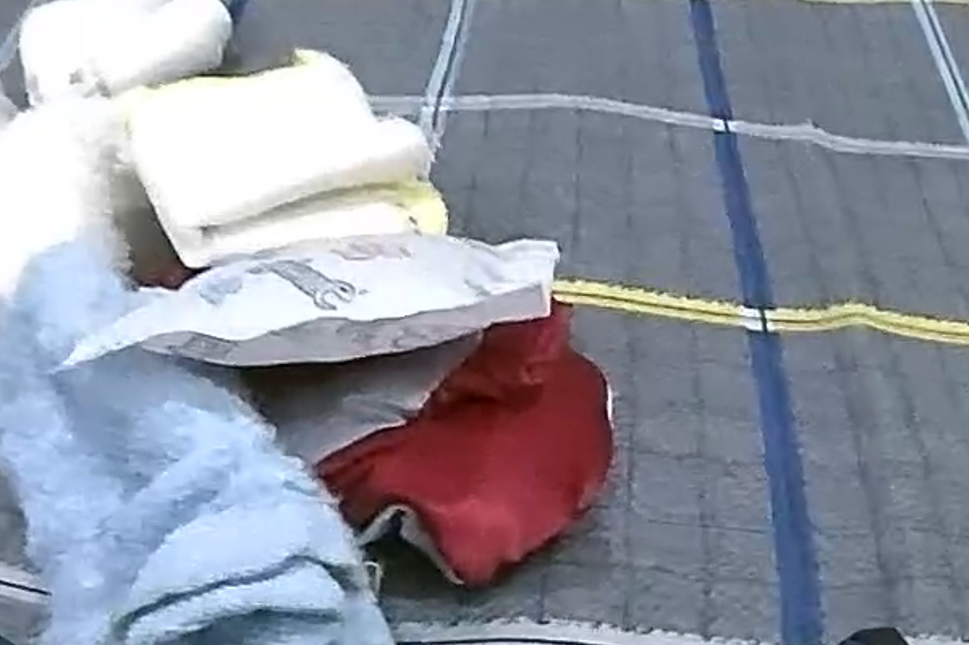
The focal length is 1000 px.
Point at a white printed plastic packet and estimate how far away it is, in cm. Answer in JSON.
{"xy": [309, 303], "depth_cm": 16.2}
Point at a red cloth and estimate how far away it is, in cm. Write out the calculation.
Location: (497, 464)
Opposite edges: (437, 389), (552, 537)
Size in the image = sqrt((552 - 437)^2 + (537 - 389)^2) = 187 px
Physical size: about 3.7 cm
Depth = focal length * physical size / size in the image = 1000 * 3.7 / 187 = 19.8 cm
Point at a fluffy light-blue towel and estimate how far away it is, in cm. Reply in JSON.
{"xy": [219, 631], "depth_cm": 15.0}
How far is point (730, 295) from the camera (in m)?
0.27
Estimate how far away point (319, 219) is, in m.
0.23
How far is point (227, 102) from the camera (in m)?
0.26
